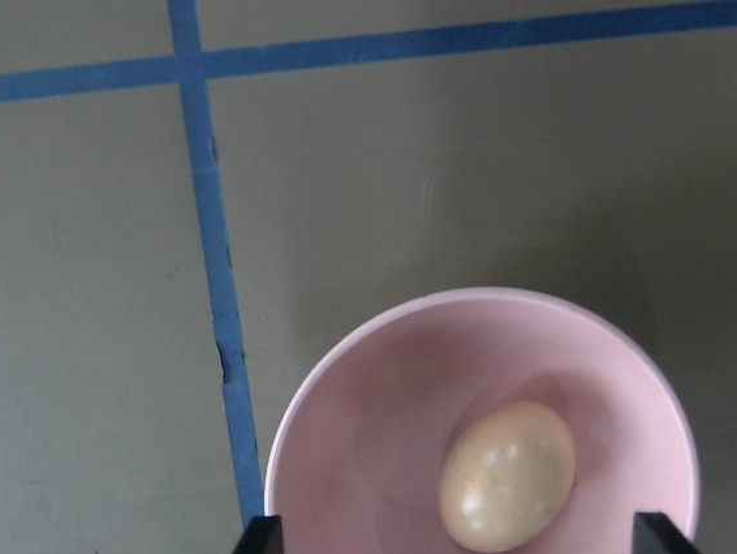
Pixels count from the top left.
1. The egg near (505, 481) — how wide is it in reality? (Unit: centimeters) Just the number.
4.3
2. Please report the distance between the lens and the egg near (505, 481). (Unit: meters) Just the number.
0.208
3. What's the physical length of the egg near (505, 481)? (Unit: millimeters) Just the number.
60
